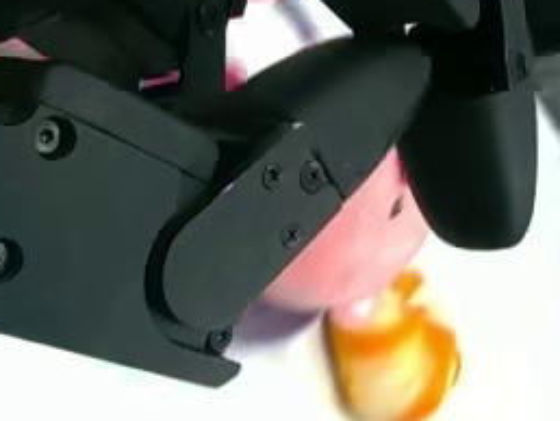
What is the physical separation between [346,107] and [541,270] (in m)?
0.713

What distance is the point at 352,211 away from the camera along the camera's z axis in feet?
1.187

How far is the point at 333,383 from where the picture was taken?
49.5 centimetres

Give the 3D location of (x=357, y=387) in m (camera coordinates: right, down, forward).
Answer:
(0.044, 0.097, 0.486)

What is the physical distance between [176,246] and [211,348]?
0.015 meters

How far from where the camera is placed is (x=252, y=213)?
0.103 meters

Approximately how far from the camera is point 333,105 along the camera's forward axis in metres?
0.113

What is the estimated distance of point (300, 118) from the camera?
0.109 meters

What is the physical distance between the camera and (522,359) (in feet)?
2.335

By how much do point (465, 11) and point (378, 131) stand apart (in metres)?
0.024

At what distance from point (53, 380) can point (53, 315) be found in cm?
27.5

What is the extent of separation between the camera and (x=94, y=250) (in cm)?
8.9

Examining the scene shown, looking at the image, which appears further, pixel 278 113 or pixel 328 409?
pixel 328 409

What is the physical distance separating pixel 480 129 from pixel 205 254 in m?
0.061

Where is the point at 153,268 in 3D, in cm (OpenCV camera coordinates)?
(-1.3, 0.6, 9.5)

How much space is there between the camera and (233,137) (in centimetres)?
10.5

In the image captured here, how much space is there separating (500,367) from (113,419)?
0.391 metres

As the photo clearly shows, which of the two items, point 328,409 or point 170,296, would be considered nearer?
point 170,296

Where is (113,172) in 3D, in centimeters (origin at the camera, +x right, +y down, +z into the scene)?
(-1.6, -0.4, 9.0)

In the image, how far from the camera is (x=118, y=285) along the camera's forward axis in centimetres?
9.2
